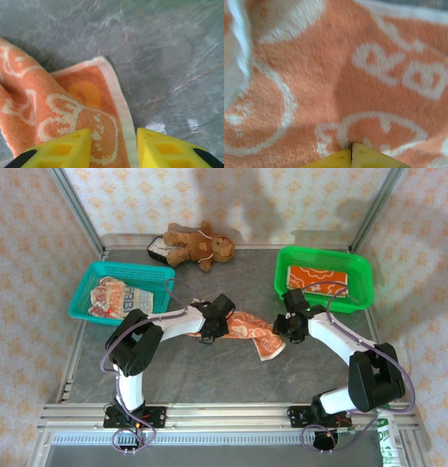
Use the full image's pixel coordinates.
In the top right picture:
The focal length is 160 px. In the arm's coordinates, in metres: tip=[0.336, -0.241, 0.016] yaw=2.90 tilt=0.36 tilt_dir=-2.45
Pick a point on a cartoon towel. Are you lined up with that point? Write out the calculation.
Cartoon towel: pixel (383, 78)
Going straight down, the gripper lands at: (350, 150)
Error right in the image: about 0.020 m
Error up in the image: about 0.043 m
Image right, in the arm's axes = (cos(yaw), sin(yaw)) = (cos(2.90), sin(2.90)) = (-0.971, 0.239)
Image up, in the arm's axes = (-sin(yaw), cos(yaw)) = (-0.239, -0.971)
Move = error right * image right + error up * image up = 0.020 * (-0.971, 0.239) + 0.043 * (-0.239, -0.971) = (-0.030, -0.037) m
New position = tip + move = (0.336, -0.241) + (-0.030, -0.037) = (0.306, -0.278) m
Length of the move = sqrt((-0.030)^2 + (-0.037)^2) = 0.048 m
Lined up (within 0.02 m)? 0.048 >= 0.02, so no
